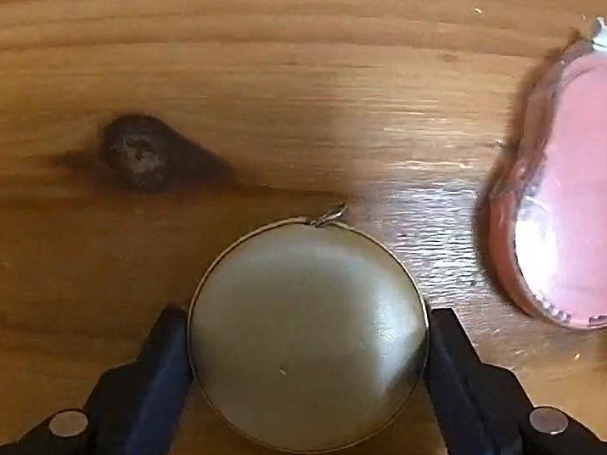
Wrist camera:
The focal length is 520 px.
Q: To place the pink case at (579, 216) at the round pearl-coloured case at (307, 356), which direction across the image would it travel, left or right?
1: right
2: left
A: 2
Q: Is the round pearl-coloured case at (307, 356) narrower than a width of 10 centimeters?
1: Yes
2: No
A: 1
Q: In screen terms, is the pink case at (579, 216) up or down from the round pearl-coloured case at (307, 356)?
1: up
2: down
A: 1
